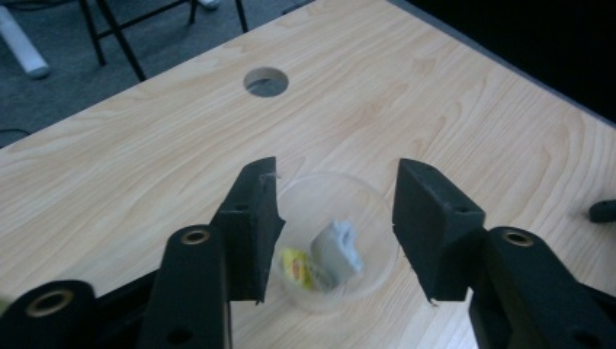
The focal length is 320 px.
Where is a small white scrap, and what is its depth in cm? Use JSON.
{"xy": [336, 258], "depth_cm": 20.4}
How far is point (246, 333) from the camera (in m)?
0.218
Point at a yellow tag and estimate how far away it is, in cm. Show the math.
Location: (295, 258)
Endpoints: (294, 249), (298, 284)
Apparent size = √((298 - 294)² + (284 - 249)²) = 35 px
Real size ≈ 2.5 cm
Depth = focal length · real size / apparent size = 320 · 2.5 / 35 = 22.9 cm
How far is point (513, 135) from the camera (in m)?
0.336
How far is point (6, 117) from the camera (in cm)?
109.1
